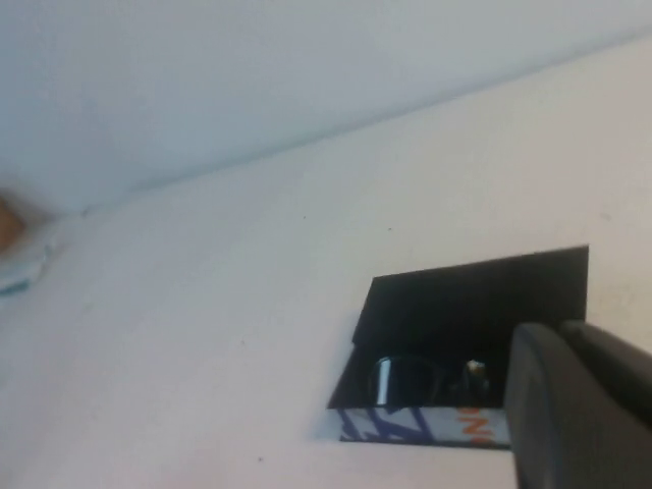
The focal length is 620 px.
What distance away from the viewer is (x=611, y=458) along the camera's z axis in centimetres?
7.3

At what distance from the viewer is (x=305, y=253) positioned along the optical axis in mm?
697

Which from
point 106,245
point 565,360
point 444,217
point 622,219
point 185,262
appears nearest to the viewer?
point 565,360

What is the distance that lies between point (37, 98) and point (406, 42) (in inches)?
25.44

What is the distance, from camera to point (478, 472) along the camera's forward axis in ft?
1.246

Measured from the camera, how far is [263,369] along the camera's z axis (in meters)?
0.560

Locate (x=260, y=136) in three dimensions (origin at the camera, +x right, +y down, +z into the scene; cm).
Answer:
(-9.9, -19.0, 96.2)

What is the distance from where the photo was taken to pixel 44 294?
1.015 m

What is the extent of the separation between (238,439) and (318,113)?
532mm

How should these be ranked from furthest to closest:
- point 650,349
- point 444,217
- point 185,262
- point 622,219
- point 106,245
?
point 106,245, point 185,262, point 444,217, point 622,219, point 650,349

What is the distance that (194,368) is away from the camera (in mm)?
615

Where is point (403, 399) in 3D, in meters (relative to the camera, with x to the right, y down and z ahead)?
(0.052, 0.092, 0.401)

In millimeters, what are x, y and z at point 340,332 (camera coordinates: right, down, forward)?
(15, 67, 549)

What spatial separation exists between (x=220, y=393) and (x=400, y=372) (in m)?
0.207

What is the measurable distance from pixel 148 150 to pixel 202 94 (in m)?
0.192

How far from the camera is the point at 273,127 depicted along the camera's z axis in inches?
37.00

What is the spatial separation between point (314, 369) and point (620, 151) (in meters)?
0.332

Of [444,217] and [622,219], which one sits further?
[444,217]

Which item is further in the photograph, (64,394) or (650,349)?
(64,394)

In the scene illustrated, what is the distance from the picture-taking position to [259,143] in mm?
973

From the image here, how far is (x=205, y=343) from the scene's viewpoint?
64.4 centimetres

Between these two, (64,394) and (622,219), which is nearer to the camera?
(622,219)

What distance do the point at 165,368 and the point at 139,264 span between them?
1.043 feet
